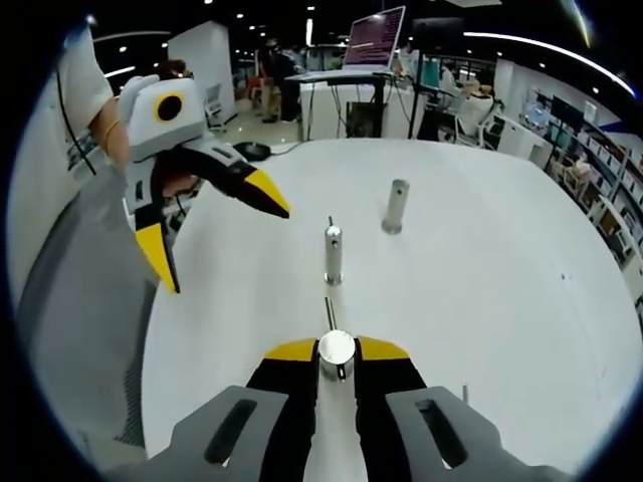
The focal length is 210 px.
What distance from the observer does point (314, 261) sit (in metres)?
0.223

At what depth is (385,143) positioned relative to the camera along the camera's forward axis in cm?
46.9

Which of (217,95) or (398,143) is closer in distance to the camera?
(398,143)

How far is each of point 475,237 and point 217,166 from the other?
1.040 ft

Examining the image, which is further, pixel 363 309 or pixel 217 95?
pixel 217 95

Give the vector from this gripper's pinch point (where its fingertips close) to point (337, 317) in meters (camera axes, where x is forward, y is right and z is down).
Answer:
(0.055, 0.000, 0.003)

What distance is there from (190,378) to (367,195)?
12.48 inches

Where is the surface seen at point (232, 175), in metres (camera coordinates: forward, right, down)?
(0.153, -0.081, -0.057)

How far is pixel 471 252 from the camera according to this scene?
229 millimetres

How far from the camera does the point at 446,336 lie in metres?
0.161

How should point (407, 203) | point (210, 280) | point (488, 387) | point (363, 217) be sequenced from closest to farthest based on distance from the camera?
point (488, 387), point (210, 280), point (363, 217), point (407, 203)

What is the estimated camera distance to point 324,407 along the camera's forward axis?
0.126 meters

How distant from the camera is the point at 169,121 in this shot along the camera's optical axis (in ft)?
0.374

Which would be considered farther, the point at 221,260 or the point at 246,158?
the point at 246,158

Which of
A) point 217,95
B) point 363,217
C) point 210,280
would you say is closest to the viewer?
point 210,280

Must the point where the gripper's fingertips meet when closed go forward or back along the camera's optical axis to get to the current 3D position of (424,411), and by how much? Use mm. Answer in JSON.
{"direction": "back", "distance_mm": 80}

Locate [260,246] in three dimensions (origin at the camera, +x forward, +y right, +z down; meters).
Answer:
(0.238, -0.083, 0.002)

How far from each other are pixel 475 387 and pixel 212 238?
0.336 metres

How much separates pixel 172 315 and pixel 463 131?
2.442m

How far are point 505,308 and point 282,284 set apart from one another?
0.248m

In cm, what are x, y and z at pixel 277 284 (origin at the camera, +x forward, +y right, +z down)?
(20.3, -5.4, 3.9)

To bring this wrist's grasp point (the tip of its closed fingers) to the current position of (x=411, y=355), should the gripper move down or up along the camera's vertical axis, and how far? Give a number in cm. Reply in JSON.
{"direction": "down", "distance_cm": 3.2}

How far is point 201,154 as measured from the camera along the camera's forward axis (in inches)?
5.95

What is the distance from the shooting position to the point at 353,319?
0.586ft

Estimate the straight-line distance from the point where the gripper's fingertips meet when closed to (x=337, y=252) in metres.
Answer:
0.071

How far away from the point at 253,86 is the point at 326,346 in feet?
16.666

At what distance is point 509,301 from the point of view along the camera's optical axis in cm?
17.7
